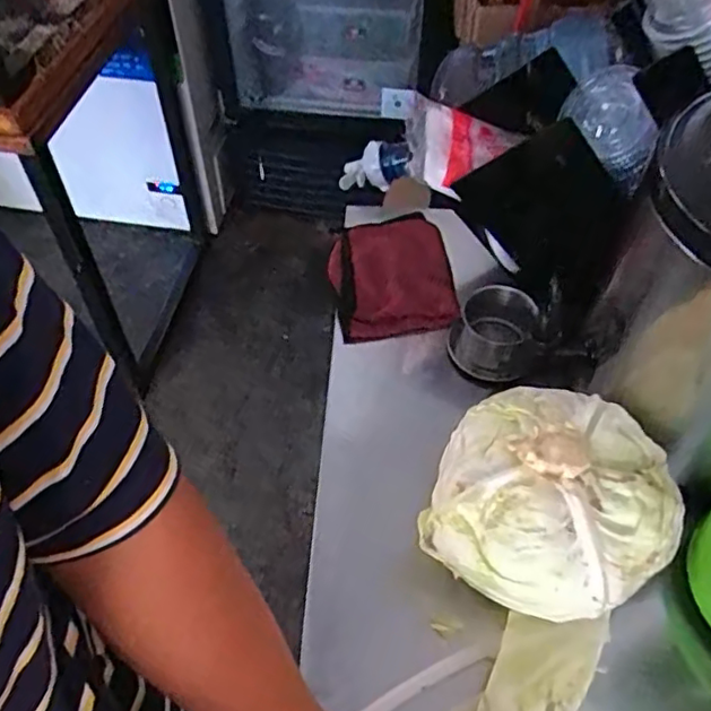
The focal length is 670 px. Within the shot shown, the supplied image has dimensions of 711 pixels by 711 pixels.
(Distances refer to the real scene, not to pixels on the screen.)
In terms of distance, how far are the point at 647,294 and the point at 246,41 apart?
1361 mm

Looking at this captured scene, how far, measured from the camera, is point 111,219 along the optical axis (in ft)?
6.15

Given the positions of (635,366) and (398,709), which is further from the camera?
(635,366)

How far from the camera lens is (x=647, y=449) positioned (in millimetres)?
510

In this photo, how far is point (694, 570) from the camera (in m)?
0.53

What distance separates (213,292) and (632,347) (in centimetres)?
139.4

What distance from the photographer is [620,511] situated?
18.61 inches

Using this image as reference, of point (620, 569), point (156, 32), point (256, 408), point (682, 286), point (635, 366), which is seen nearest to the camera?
point (620, 569)

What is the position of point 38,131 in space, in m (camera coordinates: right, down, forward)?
(-0.478, -0.338, 1.019)

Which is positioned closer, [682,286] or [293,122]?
[682,286]

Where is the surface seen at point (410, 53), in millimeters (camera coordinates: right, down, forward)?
(130, -710, 1581)

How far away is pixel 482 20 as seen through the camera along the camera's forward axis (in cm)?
108.9

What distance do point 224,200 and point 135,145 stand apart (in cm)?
25.9

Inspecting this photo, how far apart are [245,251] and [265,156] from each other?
0.26m

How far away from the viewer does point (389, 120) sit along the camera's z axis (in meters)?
1.64

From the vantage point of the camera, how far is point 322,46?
1.62m

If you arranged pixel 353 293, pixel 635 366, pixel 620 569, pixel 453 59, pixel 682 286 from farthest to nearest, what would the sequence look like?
pixel 453 59 > pixel 353 293 > pixel 635 366 > pixel 682 286 > pixel 620 569

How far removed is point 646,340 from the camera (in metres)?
0.56

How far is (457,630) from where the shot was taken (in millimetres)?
528

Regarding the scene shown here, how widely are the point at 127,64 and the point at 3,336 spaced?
136.1 cm

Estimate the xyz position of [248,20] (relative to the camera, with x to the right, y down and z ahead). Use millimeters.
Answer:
(-252, -784, 1578)

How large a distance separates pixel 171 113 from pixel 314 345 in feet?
2.08

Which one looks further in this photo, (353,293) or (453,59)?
(453,59)
